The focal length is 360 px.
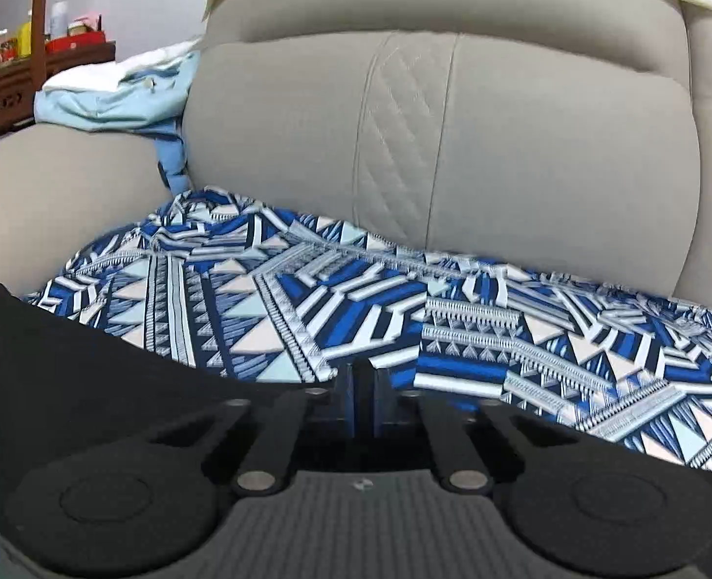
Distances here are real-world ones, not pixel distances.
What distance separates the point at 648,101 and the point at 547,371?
32.1 cm

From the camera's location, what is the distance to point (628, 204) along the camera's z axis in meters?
0.277

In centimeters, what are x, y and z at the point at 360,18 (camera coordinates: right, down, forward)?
(0.2, -33.2, 36.1)

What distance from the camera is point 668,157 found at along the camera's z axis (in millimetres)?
252

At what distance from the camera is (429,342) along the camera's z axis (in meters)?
0.198

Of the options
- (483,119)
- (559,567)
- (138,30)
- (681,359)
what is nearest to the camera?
(559,567)

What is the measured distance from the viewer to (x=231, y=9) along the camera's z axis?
16.82 inches

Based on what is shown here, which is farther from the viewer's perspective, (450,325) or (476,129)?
(476,129)

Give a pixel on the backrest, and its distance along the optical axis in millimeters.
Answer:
(441, 146), 332 millimeters

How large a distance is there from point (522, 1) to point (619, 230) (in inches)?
10.79

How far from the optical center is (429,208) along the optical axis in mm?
356

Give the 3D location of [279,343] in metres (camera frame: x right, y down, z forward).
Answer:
(-0.042, 0.029, 0.196)

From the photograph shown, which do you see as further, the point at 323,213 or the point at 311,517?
the point at 323,213

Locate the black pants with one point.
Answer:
(74, 358)

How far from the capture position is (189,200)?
0.452m

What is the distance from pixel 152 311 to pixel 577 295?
0.323m

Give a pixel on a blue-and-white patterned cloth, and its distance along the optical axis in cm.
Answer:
[368, 309], 22.5 cm

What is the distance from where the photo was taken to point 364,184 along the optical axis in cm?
37.5

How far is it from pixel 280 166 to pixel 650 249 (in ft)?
1.375

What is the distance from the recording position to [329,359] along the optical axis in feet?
0.604
